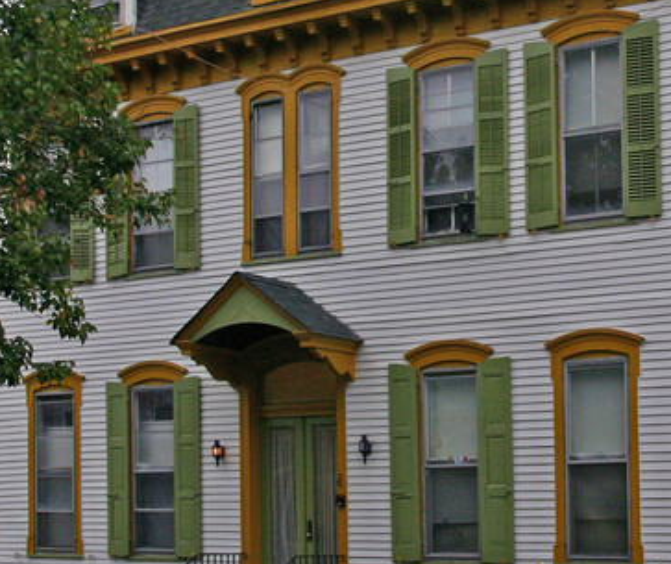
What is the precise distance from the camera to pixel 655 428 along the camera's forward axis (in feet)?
57.9

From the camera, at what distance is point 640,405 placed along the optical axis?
17.8 metres

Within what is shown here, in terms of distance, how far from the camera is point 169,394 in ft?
73.2

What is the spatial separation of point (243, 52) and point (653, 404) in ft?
24.4

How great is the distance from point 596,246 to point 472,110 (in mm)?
2464

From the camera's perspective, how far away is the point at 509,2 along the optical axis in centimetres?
1909

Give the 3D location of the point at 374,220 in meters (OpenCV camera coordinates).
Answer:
(0.48, -0.75, 20.24)

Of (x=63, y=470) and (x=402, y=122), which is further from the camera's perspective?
(x=63, y=470)

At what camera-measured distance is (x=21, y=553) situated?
2387 centimetres

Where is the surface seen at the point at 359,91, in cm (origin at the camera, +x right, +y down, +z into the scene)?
(30, -237, 2048)

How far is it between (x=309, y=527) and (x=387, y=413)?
1.99m

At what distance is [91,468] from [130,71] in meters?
5.45

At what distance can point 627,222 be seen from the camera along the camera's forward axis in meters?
18.0

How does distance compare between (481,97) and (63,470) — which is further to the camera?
(63,470)

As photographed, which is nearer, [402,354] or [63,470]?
[402,354]

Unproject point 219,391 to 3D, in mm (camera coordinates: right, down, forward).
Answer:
(-1488, 1399, 21596)

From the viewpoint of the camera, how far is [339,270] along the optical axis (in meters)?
20.5

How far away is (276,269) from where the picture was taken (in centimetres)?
2107

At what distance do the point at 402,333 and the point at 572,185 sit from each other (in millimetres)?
2847

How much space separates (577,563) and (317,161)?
6.17m

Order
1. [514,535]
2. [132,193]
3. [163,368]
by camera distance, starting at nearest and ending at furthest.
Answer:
[132,193], [514,535], [163,368]

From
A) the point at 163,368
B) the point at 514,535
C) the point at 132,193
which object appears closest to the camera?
the point at 132,193

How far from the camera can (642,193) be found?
17.9 meters
